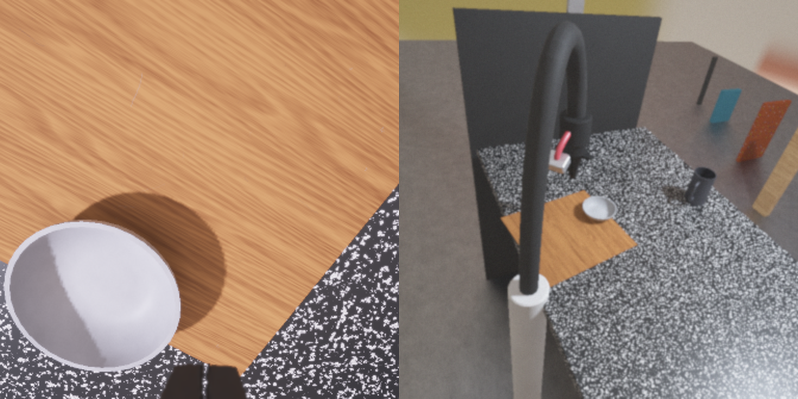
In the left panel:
How far must I push the gripper forward so the fingertips line up with the bowl @ x=93, y=295?
Answer:
I'd say 13.8 cm.
Relative to where the hand is now, is the bowl @ x=93, y=295 left or right?
Answer:
Hmm, left.
